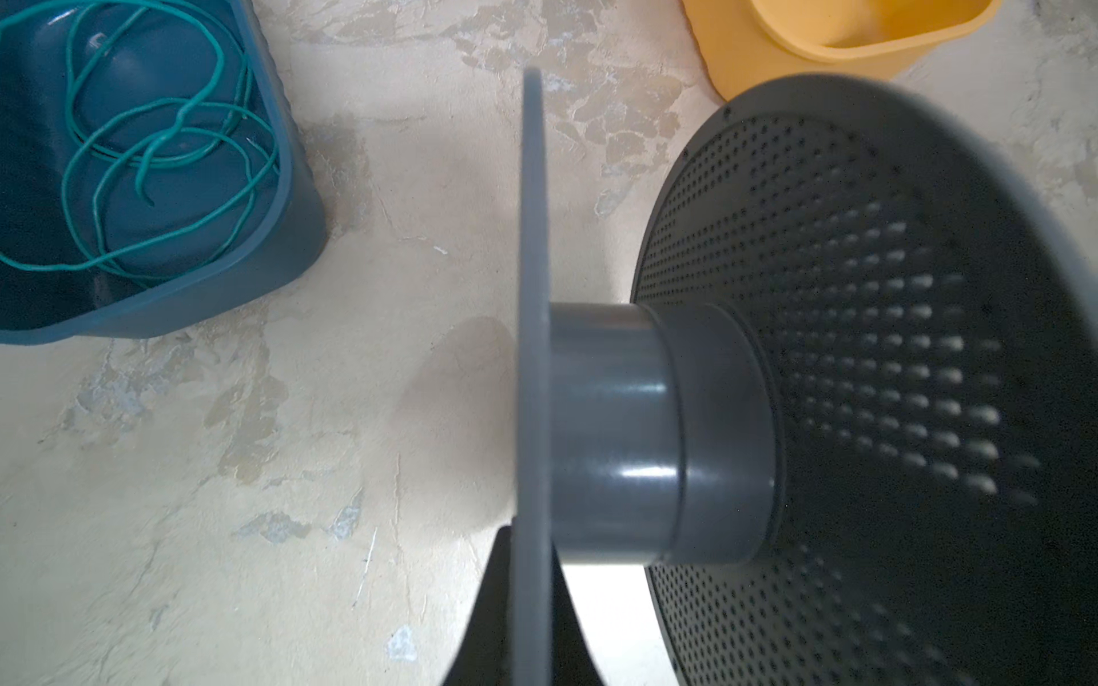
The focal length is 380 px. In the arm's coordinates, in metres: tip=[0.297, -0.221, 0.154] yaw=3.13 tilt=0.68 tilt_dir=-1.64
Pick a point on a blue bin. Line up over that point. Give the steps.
Blue bin: pixel (253, 270)
Where the gripper would land: (512, 476)
Error right in the image ≈ -0.131 m
Error up in the image ≈ 0.099 m
Image right, in the arm's axes = (cos(yaw), sin(yaw)) = (cos(3.13), sin(3.13)) = (-1.000, 0.012)
Image up, in the arm's axes = (-sin(yaw), cos(yaw)) = (-0.012, -1.000)
Move = error right × image right + error up × image up = -0.131 × (-1.000, 0.012) + 0.099 × (-0.012, -1.000) = (0.130, -0.101) m
Goal = tip + move = (0.297, -0.221) + (0.130, -0.101) = (0.427, -0.322) m
Length of the move = √(0.130² + (-0.101)²) = 0.165 m
Already lined up (within 0.02 m)? 0.165 ≥ 0.02, so no
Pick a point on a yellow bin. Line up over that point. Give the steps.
Yellow bin: pixel (760, 39)
Where the gripper would land: (512, 476)
Error right in the image ≈ 0.139 m
Error up in the image ≈ 0.229 m
Image right, in the arm's axes = (cos(yaw), sin(yaw)) = (cos(3.13), sin(3.13)) = (-1.000, 0.012)
Image up, in the arm's axes = (-sin(yaw), cos(yaw)) = (-0.012, -1.000)
Move = error right × image right + error up × image up = 0.139 × (-1.000, 0.012) + 0.229 × (-0.012, -1.000) = (-0.142, -0.227) m
Goal = tip + move = (0.297, -0.221) + (-0.142, -0.227) = (0.155, -0.448) m
Length of the move = √((-0.142)² + (-0.227)²) = 0.268 m
Already lined up (within 0.02 m)? 0.268 ≥ 0.02, so no
